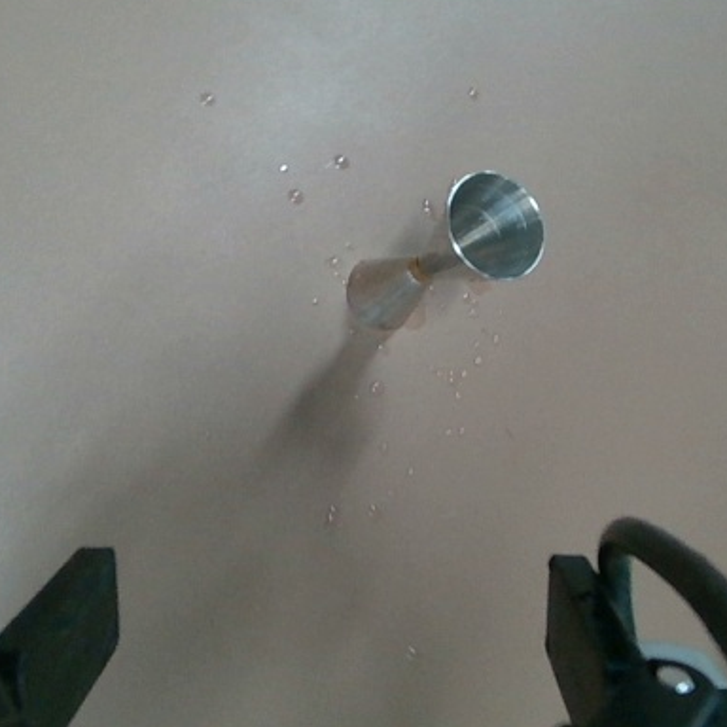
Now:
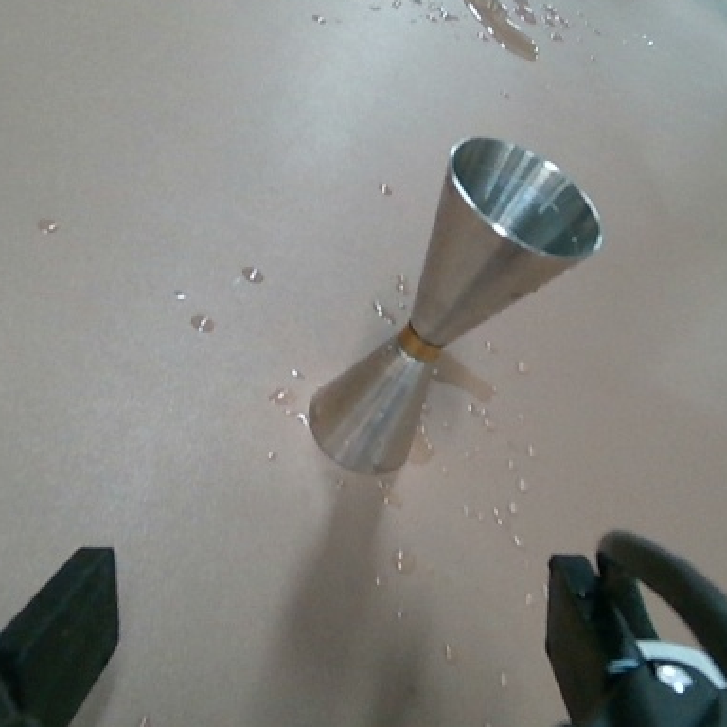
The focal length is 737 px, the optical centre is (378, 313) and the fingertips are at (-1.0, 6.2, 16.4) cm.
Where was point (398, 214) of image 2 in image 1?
[476, 119]
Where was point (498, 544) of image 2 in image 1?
[444, 395]
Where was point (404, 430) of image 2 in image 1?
[404, 310]
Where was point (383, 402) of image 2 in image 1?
[393, 292]
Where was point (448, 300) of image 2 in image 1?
[440, 253]
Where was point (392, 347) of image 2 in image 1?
[405, 264]
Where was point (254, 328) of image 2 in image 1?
[331, 206]
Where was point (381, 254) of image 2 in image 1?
[447, 156]
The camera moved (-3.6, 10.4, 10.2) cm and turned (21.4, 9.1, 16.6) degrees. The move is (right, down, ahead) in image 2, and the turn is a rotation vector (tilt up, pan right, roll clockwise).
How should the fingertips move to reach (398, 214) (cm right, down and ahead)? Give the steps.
In image 1: (476, 119)
Lens distortion: small
Without the rotation = (476, 119) rotated by (-21.4, -9.1, -16.6) degrees = (339, 394)
Parallax in y = 394 − 214 = 180 px
Pixels from centre = 394 − 313 = 81 px
Depth = (focal length × move down − pixels from centre × move ahead) / parallax = (737 × 10.4 − 81 × 10.2) / 180 = (7664.8 − 826.2) / 180 = 6838.6 / 180 = 38.0 cm
Right of the camera = (x − centre x) × depth / focal length = (398 − 378) × 38.0 / 737 = 1.0 cm
Down from the camera = (y − centre y) × depth / focal length = (214 − 313) × 38.0 / 737 = -5.1 cm
Offset = (right, down, depth) − fingertips = (1.0, -5.1, 38.0) − (-1.0, 6.2, 16.4) = (2.0, -11.3, 21.6) cm
Is that point where the fingertips would close? no
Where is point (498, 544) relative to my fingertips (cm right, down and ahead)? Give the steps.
In image 1: (444, 395)
Lens distortion: small
Without the rotation = (444, 395) rotated by (-21.4, -9.1, -16.6) degrees = (394, 688)
Parallax in y = 688 − 544 = 144 px
Pixels from centre = 688 − 313 = 375 px
Depth = (focal length × move down − pixels from centre × move ahead) / parallax = (737 × 10.4 − 375 × 10.2) / 144 = (7664.8 − 3825) / 144 = 3839.8 / 144 = 26.7 cm
Right of the camera = (x − centre x) × depth / focal length = (498 − 378) × 26.7 / 737 = 4.3 cm
Down from the camera = (y − centre y) × depth / focal length = (544 − 313) × 26.7 / 737 = 8.4 cm
Offset = (right, down, depth) − fingertips = (4.3, 8.4, 26.7) − (-1.0, 6.2, 16.4) = (5.3, 2.2, 10.3) cm
Is that point where the fingertips would close? no
